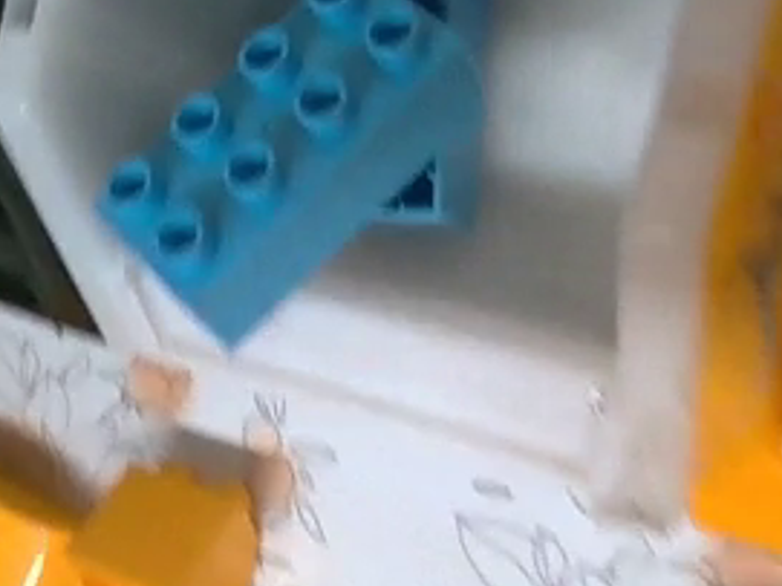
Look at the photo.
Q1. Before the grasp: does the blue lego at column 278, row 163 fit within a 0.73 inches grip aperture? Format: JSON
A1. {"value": false}

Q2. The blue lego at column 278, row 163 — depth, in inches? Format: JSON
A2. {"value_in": 7.2}

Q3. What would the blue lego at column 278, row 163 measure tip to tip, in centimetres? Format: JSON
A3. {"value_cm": 6.1}

